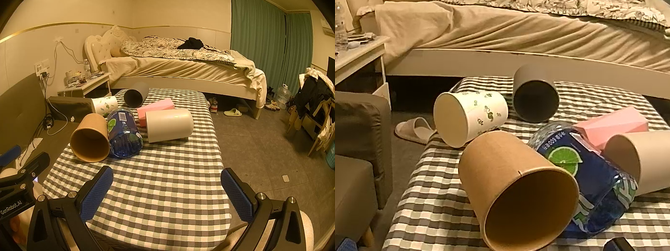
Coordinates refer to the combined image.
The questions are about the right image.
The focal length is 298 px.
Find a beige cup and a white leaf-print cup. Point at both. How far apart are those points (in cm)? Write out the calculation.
Beige cup: pixel (654, 162), depth ≈ 27.0 cm
White leaf-print cup: pixel (471, 116), depth ≈ 35.4 cm
Offset in the image plane ≈ 19.8 cm
Depth offset = 35.4 - 27.0 = 8.4 cm
Distance = sqrt(offset in the image plane^2 + depth offset^2) = sqrt(19.8^2 + 8.4^2) = 21.5 cm
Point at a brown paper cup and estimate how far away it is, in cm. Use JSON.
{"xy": [514, 196], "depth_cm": 29.2}
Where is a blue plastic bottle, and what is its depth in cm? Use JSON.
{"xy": [592, 186], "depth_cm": 23.8}
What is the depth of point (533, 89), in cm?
43.6
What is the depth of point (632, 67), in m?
1.220
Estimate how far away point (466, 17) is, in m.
1.256
